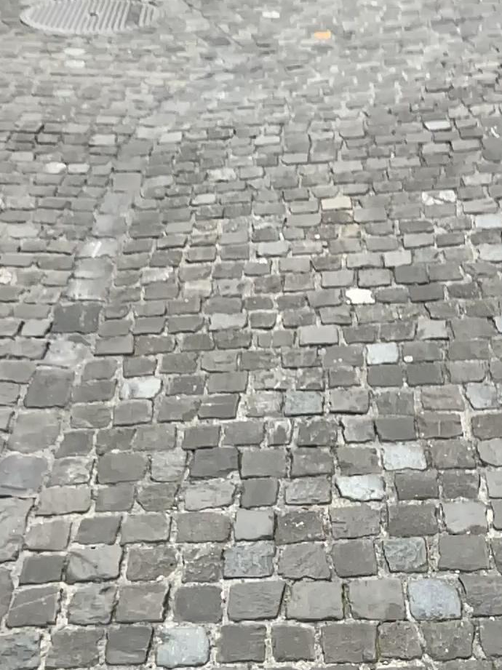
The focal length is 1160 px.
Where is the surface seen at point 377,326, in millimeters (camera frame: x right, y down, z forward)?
(322, -22, 2939)

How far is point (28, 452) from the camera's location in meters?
2.57

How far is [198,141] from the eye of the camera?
415cm

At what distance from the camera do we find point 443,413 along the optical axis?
2.57m

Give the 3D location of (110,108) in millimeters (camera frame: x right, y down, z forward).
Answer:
(-547, -882, 4482)

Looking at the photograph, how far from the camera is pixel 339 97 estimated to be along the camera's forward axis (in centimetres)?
440

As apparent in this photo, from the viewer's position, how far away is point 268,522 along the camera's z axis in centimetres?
230

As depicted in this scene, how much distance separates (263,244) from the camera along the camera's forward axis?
11.2ft

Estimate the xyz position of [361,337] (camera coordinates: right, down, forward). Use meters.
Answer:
(0.28, 0.01, 2.90)

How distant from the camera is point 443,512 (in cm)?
228

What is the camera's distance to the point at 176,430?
8.56ft

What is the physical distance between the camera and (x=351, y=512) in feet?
7.57
